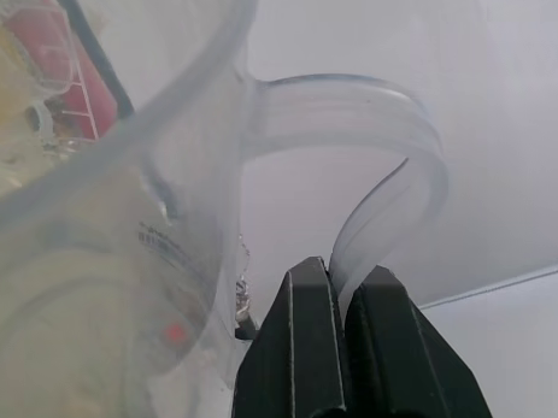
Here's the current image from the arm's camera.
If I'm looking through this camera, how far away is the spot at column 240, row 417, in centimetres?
6.0
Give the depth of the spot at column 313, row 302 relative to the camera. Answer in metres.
0.075
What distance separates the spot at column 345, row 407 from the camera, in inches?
2.4
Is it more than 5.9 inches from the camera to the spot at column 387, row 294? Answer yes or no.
no
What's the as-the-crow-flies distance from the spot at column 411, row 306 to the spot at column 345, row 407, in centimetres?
2.1
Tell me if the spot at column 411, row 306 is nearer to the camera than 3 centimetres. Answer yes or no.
no
